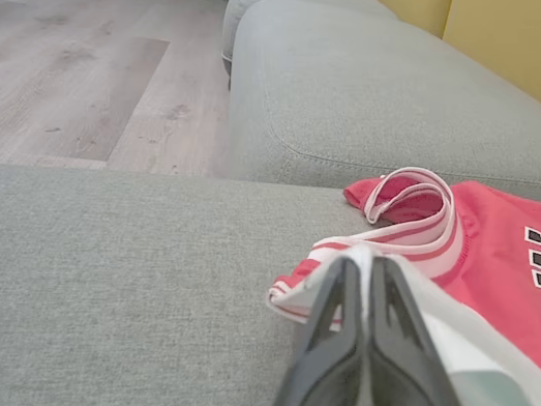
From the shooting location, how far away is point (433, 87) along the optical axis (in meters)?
0.736

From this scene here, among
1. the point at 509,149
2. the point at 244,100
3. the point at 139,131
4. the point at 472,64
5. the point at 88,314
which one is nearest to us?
the point at 88,314

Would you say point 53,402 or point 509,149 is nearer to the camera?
point 53,402

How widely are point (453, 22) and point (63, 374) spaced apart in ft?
5.021

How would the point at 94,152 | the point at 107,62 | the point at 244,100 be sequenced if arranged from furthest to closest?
the point at 107,62, the point at 94,152, the point at 244,100

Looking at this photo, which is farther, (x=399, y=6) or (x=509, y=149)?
(x=399, y=6)

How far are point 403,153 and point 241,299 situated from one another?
37.9 centimetres

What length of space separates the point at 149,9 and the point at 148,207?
8.643ft

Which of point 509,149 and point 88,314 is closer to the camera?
point 88,314

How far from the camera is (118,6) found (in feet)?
8.779

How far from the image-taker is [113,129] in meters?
1.364

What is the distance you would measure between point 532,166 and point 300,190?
1.216 feet

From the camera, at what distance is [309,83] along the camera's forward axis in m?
0.709

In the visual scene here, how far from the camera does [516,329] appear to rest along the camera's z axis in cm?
21.4

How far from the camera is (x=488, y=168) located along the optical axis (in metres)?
0.579

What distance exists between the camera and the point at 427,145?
584 millimetres

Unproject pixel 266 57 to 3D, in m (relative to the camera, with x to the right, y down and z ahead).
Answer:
(-0.003, -0.242, 0.876)

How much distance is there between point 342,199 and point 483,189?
0.104 meters

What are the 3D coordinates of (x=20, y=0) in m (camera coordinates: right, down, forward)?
(-1.074, -0.880, 2.457)

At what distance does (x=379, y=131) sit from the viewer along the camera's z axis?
593 mm

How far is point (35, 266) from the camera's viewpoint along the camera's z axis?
257 millimetres

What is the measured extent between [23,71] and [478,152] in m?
1.470

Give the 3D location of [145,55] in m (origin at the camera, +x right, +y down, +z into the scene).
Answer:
(-0.447, -0.541, 2.006)
